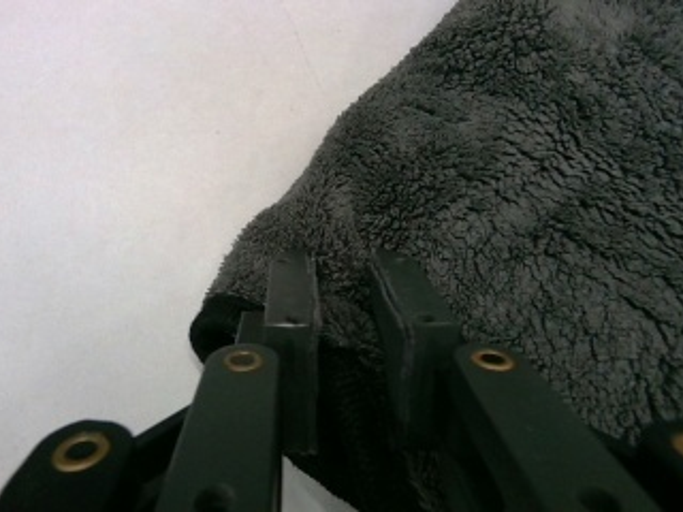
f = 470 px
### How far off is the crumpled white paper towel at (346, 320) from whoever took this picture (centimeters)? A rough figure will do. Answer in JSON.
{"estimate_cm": null}

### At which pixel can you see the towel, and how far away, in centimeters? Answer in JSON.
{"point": [538, 193], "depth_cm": 10}

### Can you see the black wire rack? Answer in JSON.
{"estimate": false}

